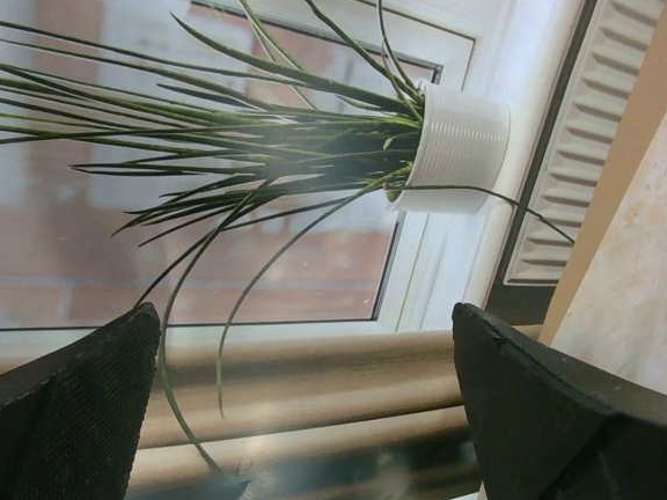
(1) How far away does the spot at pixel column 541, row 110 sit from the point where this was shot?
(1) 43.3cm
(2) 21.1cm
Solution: 2
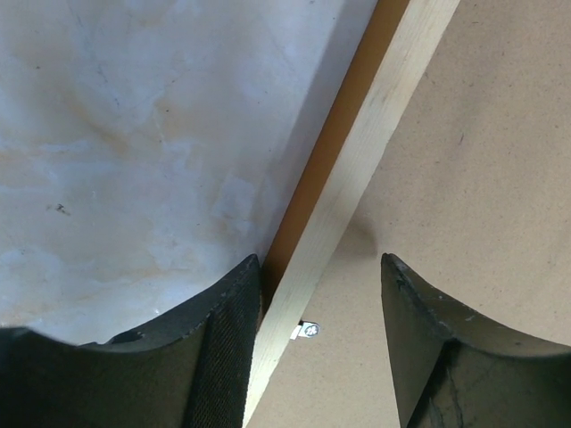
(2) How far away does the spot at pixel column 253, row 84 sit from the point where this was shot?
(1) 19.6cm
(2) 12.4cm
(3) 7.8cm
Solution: 2
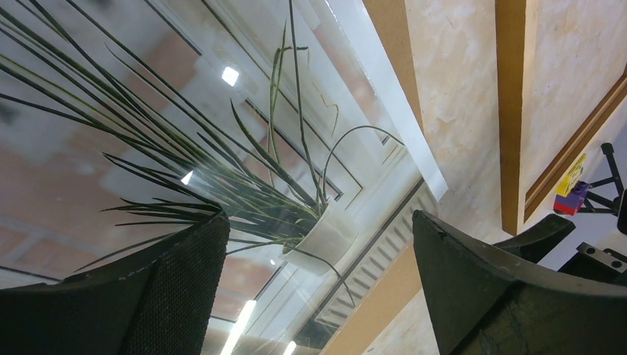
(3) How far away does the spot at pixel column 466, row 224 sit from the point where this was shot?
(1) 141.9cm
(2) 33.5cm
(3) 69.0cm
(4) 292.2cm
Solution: 2
